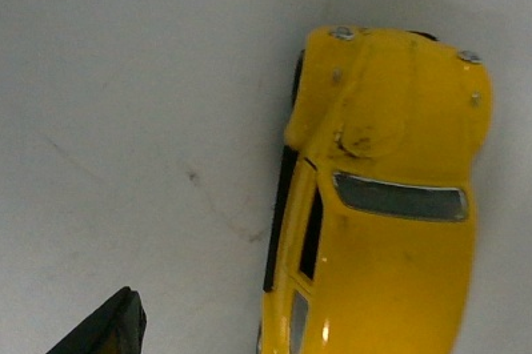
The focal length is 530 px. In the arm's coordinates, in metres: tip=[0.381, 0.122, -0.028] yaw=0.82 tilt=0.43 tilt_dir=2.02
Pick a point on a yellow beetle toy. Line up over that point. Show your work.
Yellow beetle toy: at (378, 233)
Where the gripper would land: (331, 289)
Gap right in the image ≈ 0.009 m
Gap up in the image ≈ 0.011 m
Image right, in the arm's axes = (cos(yaw), sin(yaw)) = (cos(0.82), sin(0.82)) = (0.682, 0.731)
Image up, in the arm's axes = (-sin(yaw), cos(yaw)) = (-0.731, 0.682)
Move = gap right × image right + gap up × image up = 0.009 × (0.682, 0.731) + 0.011 × (-0.731, 0.682) = (-0.002, 0.014) m
Target = tip + move = (0.381, 0.122) + (-0.002, 0.014) = (0.379, 0.136) m
Distance to move = √((-0.002)² + 0.014²) = 0.014 m
Lined up already (within 0.02 m)? 0.014 < 0.02, so yes
